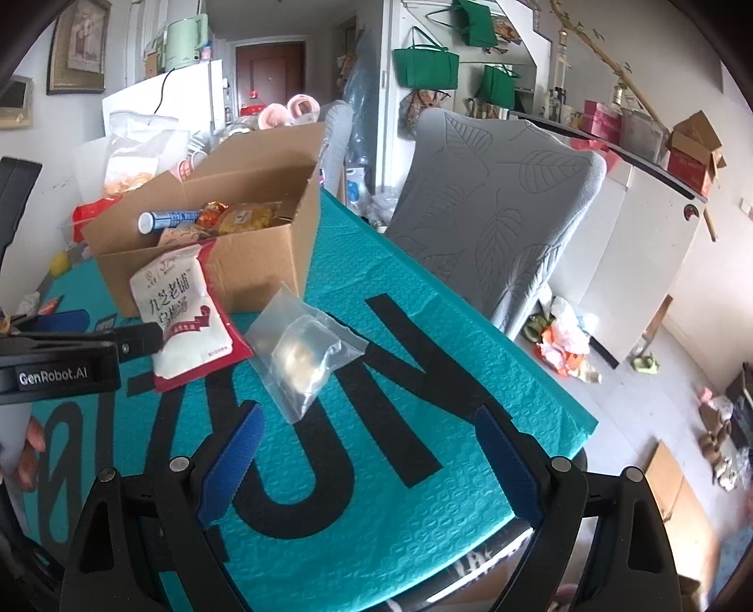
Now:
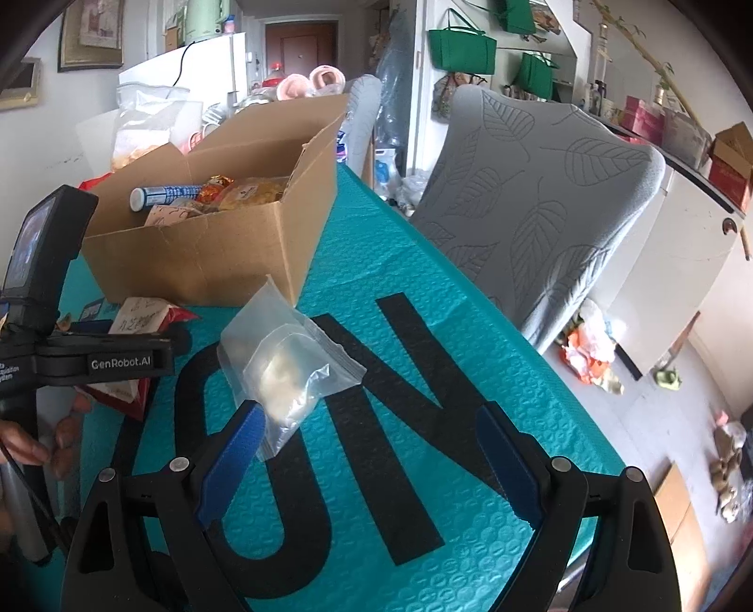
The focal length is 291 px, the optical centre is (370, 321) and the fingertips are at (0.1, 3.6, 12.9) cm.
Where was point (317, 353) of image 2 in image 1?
[330, 334]
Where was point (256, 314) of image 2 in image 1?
[275, 312]
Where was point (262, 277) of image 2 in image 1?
[276, 284]
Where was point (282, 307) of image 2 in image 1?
[297, 305]
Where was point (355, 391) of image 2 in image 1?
[357, 366]
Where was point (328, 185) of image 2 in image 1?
[315, 209]
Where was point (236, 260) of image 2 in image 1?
[254, 272]
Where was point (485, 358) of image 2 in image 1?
[456, 335]
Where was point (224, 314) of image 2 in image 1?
[240, 319]
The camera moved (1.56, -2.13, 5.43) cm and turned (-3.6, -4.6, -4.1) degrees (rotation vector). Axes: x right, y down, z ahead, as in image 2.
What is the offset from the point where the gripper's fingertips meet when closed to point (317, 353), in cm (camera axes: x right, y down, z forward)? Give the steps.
Match in image 1: (330, 334)
Lens distortion: small
With the camera's turn undone = (330, 334) rotated by (3.6, 4.6, 4.1) degrees = (353, 314)
Disparity in y = 314 - 353 = -39 px
Pixels from centre = 314 - 321 = -7 px
Depth = (focal length × move down - pixels from centre × move ahead) / disparity = (291 × (-2.13) - (-7) × 5.43) / (-39) = (-619.83 - (-38.01)) / (-39) = -581.82 / (-39) = 14.9 cm
Right of the camera = (x - centre x) × depth / focal length = (317 - 370) × 14.9 / 291 = -2.7 cm
Down from the camera = (y - centre y) × depth / focal length = (353 - 321) × 14.9 / 291 = 1.6 cm
Offset = (right, down, depth) - fingertips = (-2.7, 1.6, 14.9) - (0.1, 3.6, 12.9) = (-2.8, -2.0, 2.0) cm
Would closing now pinch that exact spot? no
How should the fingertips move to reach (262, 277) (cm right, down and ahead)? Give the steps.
Match in image 1: (276, 284)
Lens distortion: small
With the camera's turn undone = (276, 284) rotated by (3.6, 4.6, 4.1) degrees = (304, 261)
Disparity in x = 304 - 262 = 42 px
Pixels from centre = 304 - 370 = -66 px
Depth = (focal length × move right - pixels from centre × move ahead) / disparity = (291 × 1.56 - (-66) × 5.43) / 42 = (453.96 - (-358.38)) / 42 = 812.34 / 42 = 19.3 cm
Right of the camera ≈ -7.6 cm
Down from the camera ≈ -3.1 cm
Offset = (right, down, depth) - fingertips = (-7.6, -3.1, 19.3) - (0.1, 3.6, 12.9) = (-7.7, -6.7, 6.4) cm
Would closing now pinch that exact spot? no
